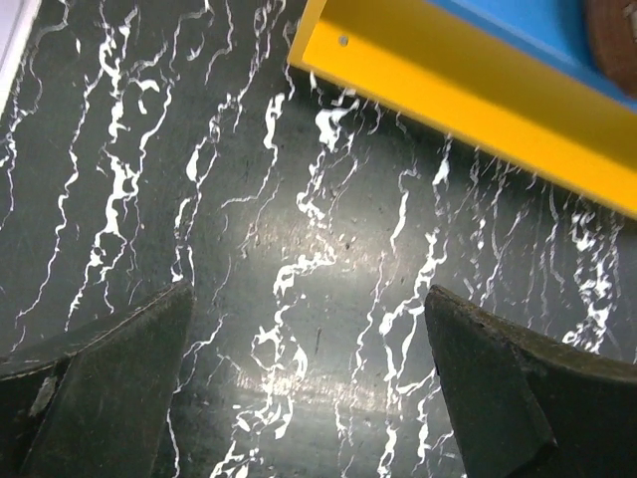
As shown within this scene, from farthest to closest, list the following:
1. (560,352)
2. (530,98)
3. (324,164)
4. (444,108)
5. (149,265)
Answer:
(530,98) > (444,108) > (324,164) > (149,265) > (560,352)

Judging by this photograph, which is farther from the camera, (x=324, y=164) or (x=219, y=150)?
(x=324, y=164)

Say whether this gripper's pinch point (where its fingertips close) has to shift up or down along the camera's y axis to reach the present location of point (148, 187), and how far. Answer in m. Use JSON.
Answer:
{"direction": "up", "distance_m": 0.064}

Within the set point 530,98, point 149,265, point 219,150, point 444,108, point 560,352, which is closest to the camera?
point 560,352

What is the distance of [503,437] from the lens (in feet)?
0.284

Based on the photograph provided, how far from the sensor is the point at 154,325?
0.376 ft

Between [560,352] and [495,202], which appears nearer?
[560,352]

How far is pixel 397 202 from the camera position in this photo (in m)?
0.379

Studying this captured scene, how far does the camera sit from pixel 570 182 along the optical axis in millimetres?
420

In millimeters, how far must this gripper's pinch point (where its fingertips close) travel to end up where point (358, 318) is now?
222

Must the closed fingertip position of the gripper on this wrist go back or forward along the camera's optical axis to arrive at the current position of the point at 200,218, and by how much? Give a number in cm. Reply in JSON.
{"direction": "forward", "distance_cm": 18.3}

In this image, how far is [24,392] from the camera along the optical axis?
0.209 ft

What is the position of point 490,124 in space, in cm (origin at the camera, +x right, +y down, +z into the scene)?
(18.4, -12.0, 39.9)

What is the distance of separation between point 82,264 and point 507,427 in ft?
1.038

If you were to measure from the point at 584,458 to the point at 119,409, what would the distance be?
97 mm

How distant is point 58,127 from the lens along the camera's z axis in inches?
12.17

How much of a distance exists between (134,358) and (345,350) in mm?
272

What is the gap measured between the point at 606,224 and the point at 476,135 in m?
0.199

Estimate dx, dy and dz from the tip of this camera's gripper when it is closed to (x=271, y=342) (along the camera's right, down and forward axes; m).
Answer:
(-0.033, 0.068, 0.189)

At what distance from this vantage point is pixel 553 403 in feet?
0.223

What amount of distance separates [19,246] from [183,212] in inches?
4.90

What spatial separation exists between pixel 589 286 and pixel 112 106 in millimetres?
513

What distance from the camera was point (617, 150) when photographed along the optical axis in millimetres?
438

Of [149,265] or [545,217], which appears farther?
[545,217]

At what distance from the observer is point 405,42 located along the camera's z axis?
381 millimetres

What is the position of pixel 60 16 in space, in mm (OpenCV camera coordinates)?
(-206, -184, 316)

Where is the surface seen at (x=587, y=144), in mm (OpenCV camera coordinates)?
(307, -107, 428)
